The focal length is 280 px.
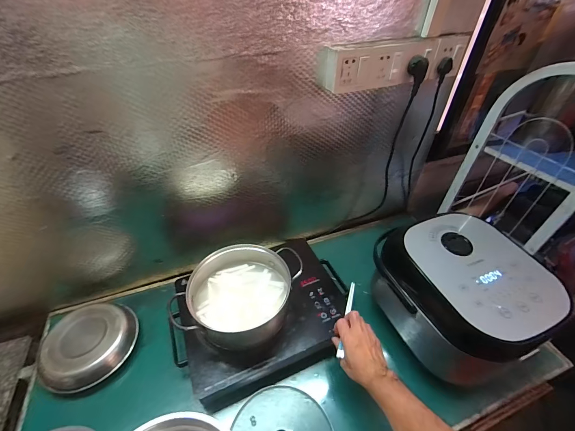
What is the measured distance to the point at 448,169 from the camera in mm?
1019

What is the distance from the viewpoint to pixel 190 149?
0.62m

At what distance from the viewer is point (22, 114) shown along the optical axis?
488 mm

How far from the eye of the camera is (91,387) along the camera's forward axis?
25.18 inches

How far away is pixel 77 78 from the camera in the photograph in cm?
47.4

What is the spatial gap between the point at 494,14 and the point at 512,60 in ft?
0.66

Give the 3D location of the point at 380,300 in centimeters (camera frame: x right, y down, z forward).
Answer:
(23.7, 21.6, 72.0)

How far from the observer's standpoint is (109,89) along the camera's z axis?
0.50 m

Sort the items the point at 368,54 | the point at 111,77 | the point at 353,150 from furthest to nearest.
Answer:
the point at 353,150, the point at 368,54, the point at 111,77

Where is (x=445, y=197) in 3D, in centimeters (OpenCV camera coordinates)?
(56.1, -6.4, 100.2)

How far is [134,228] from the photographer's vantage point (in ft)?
2.54

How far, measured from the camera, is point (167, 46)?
0.49m

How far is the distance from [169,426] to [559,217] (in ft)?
3.20

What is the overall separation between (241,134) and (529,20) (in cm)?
85.2

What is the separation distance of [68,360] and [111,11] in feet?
2.27

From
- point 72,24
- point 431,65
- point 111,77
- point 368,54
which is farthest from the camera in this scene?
point 431,65

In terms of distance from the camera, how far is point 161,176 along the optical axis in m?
0.64

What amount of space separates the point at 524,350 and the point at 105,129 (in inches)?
33.35

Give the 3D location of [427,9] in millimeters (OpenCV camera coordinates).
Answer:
(310, -456, 623)

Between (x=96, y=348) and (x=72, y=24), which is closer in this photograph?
(x=72, y=24)

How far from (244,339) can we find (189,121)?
465 mm

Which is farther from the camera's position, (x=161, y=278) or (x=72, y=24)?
(x=161, y=278)

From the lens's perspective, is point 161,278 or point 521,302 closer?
point 521,302
